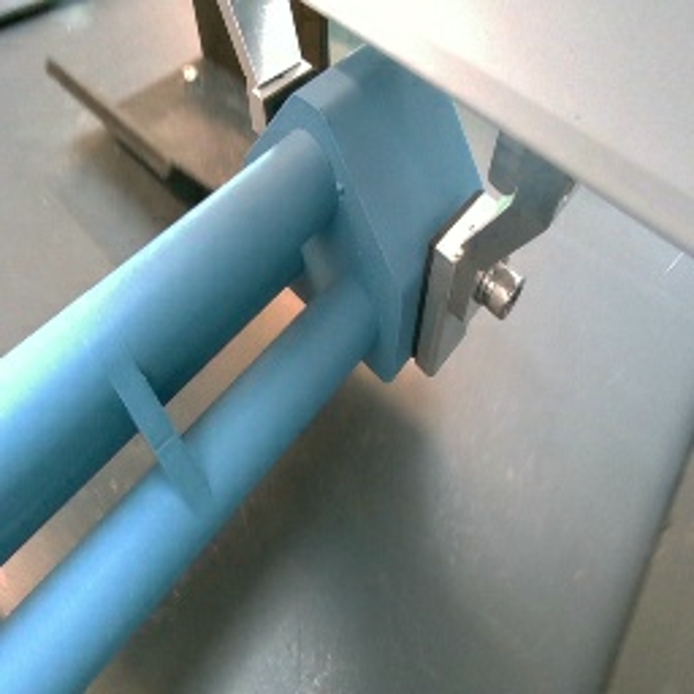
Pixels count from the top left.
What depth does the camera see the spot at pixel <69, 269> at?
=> 205 millimetres
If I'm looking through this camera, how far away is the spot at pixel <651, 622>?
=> 115 millimetres
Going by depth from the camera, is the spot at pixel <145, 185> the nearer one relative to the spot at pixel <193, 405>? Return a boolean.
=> False
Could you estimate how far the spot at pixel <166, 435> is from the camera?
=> 97 millimetres
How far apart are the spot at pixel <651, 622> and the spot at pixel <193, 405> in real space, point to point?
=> 157 millimetres
